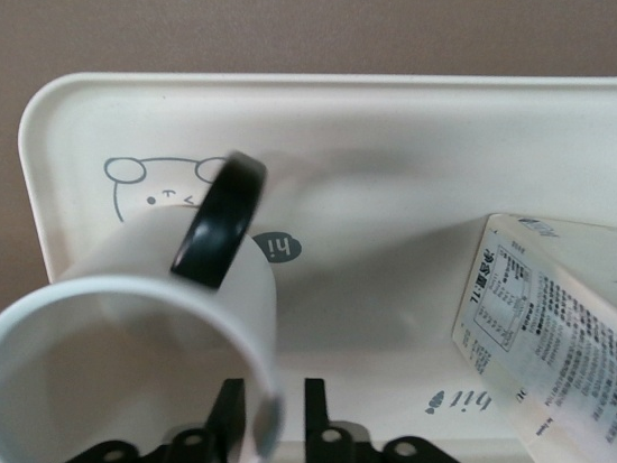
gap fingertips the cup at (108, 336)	9.8 centimeters
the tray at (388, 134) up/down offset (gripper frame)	10.6 centimeters up
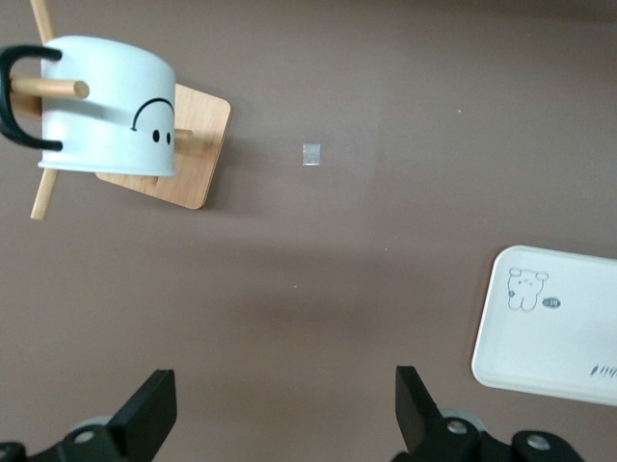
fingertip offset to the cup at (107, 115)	12.7 centimeters left, then 13.5 centimeters up, then 9.7 centimeters forward
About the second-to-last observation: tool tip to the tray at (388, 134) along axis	3.7 centimeters
